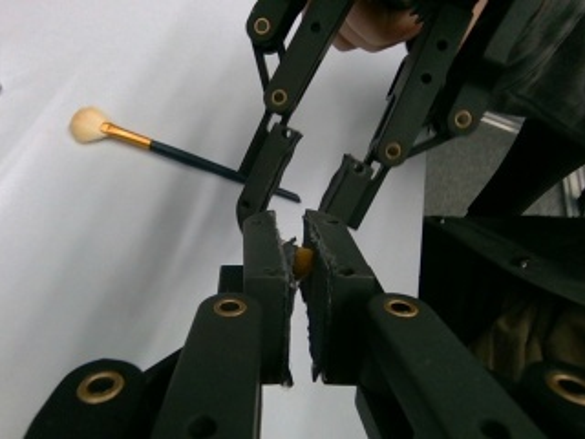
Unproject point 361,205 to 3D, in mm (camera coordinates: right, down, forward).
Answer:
(24, -5, 142)

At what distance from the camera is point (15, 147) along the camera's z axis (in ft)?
0.79

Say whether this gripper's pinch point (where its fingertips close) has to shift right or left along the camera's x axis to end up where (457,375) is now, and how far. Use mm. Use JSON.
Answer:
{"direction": "right", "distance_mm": 24}

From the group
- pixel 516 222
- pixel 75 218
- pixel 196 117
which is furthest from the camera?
pixel 516 222

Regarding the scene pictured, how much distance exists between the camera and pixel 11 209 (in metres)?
0.22

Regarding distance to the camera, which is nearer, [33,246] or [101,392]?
[101,392]

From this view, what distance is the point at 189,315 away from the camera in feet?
0.73

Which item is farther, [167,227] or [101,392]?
[167,227]

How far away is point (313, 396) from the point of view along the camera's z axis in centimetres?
22.2

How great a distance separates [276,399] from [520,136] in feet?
1.47

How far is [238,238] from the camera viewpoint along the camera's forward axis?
0.830 ft

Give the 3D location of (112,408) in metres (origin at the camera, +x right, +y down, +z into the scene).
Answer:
(-0.024, 0.025, 0.050)

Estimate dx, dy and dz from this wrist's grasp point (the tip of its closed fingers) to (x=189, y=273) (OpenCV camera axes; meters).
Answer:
(-0.061, 0.025, 0.120)

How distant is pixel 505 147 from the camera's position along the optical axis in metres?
1.41

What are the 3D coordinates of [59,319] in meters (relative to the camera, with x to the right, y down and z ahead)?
(-0.126, 0.054, 0.202)

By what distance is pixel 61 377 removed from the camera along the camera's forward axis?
19.1cm

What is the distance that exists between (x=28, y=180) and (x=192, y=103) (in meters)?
0.12

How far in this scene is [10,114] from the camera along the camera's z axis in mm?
249

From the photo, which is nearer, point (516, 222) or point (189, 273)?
point (189, 273)

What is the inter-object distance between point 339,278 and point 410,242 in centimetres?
22.5

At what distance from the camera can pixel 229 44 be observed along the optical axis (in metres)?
0.33

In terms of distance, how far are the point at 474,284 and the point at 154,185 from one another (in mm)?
327

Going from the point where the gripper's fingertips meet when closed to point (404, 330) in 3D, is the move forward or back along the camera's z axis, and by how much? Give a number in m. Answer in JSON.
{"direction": "back", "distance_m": 0.048}

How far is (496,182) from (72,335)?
1.710ft

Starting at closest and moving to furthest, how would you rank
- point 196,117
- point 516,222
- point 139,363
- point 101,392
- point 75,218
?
point 101,392 < point 139,363 < point 75,218 < point 196,117 < point 516,222

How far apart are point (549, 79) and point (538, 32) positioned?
58mm

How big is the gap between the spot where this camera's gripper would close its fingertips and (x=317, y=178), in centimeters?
18.4
